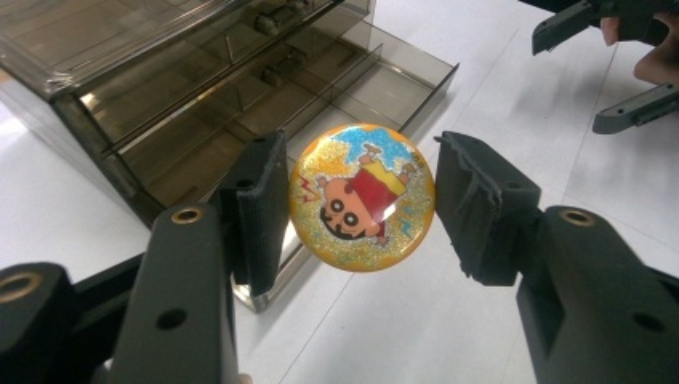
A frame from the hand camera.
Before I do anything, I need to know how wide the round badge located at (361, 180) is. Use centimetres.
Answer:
Just about 3.9cm.
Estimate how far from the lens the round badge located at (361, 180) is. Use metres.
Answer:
Roughly 0.093m.
